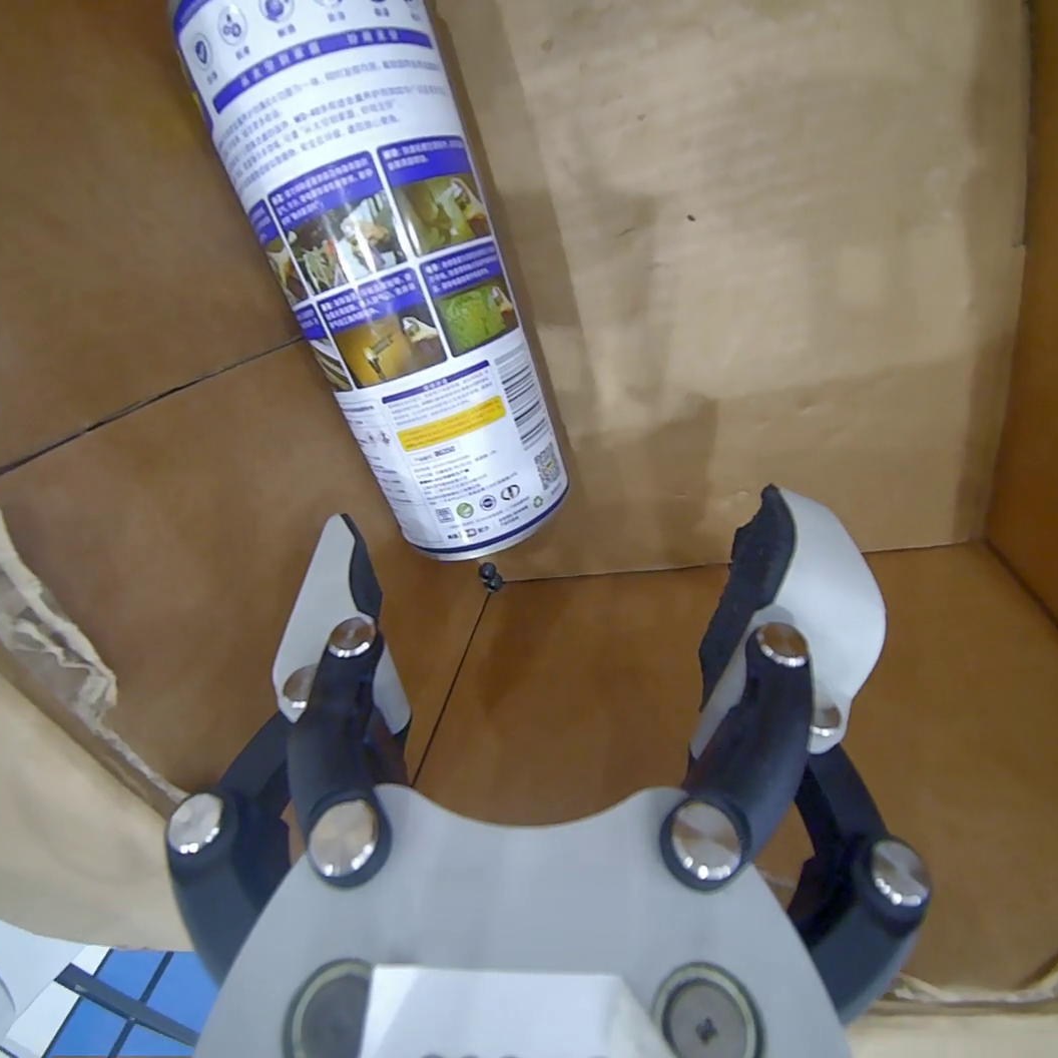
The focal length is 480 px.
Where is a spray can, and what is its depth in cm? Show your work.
Pixel: (391, 272)
Edges: (284, 293), (492, 223)
Apparent span = sqrt((492 - 284)^2 + (293 - 223)^2) = 219 px
Actual span: about 5.8 cm
Distance from the camera = focal length * actual span / apparent span = 480 * 5.8 / 219 = 12.7 cm
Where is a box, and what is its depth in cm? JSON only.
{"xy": [771, 250], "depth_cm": 14.8}
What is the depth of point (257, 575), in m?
0.12
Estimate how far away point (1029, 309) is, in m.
0.14
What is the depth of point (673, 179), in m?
0.14
